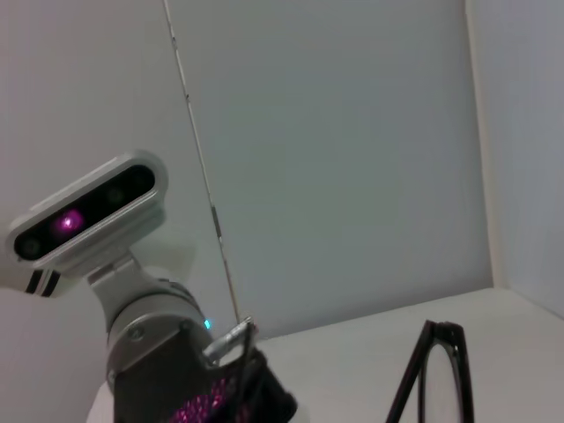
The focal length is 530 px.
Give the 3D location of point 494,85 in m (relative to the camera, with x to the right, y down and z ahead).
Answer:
(0.268, -0.166, 0.696)

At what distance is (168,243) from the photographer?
2.294 feet

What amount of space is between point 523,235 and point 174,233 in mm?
467

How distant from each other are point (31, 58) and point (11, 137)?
95 millimetres

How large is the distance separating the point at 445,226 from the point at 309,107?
270 millimetres

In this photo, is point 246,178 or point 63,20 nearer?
point 63,20

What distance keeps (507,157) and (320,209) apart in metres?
0.255

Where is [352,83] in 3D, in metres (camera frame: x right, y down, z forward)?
(0.083, -0.169, 0.693)

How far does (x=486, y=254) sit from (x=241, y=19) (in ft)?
1.600

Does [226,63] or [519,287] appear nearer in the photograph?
[226,63]

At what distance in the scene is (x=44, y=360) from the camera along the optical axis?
715 millimetres

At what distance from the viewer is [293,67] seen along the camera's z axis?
0.671 meters

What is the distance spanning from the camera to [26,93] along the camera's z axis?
62.6 centimetres

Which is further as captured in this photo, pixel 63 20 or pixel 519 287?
pixel 519 287

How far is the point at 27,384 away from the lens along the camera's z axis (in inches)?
28.37

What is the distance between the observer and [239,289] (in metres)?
0.740

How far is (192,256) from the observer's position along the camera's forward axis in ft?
2.322

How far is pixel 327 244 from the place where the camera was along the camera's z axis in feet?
2.463

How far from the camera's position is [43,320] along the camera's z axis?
2.297ft

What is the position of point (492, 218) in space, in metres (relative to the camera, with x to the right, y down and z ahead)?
(0.298, 0.007, 0.782)

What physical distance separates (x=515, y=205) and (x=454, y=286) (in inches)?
6.30
